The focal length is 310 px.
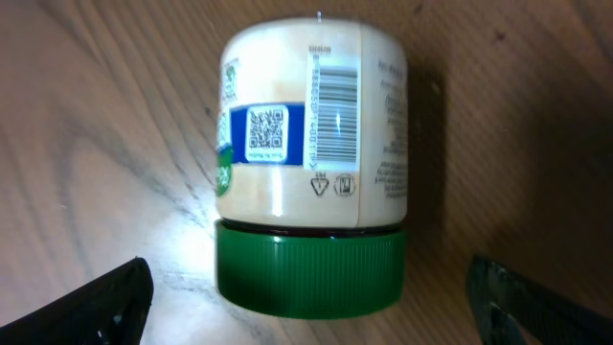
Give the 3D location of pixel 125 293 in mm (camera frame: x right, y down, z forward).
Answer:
(-47, 33, 82)

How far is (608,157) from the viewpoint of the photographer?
0.129 metres

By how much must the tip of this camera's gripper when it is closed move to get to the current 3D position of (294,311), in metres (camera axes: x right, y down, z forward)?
(-0.002, 0.003, -0.011)

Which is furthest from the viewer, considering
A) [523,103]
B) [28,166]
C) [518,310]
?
[28,166]

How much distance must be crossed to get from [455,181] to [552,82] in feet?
0.194

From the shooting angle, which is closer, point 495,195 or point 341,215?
point 341,215

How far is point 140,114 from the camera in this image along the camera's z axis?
16.5 centimetres

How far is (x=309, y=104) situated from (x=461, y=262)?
104mm

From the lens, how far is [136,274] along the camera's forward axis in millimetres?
88

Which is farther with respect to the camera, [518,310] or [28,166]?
[28,166]

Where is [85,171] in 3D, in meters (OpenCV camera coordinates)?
(-0.119, 0.000, 0.168)

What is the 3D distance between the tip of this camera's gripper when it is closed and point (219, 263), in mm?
27

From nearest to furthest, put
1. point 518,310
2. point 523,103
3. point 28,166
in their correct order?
point 518,310 → point 523,103 → point 28,166

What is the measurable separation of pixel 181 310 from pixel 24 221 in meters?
0.106

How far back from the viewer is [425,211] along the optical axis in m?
0.140

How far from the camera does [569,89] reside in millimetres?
133

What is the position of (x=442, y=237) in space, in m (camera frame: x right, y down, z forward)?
(0.062, 0.030, 0.138)

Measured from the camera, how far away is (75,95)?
17.2cm

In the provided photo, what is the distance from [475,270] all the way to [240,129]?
3.15 inches

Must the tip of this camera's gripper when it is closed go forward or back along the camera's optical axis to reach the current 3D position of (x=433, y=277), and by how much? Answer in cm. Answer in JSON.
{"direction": "forward", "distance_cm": 4.3}

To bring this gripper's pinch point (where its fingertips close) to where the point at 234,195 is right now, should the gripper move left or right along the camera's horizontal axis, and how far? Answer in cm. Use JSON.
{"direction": "left", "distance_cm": 2.0}

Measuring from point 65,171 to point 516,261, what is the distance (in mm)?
230

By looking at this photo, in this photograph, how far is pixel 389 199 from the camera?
0.089 m

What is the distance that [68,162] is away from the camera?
0.170 metres

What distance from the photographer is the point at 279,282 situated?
0.084m

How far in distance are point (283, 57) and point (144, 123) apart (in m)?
0.112

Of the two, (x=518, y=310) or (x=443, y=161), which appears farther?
(x=443, y=161)
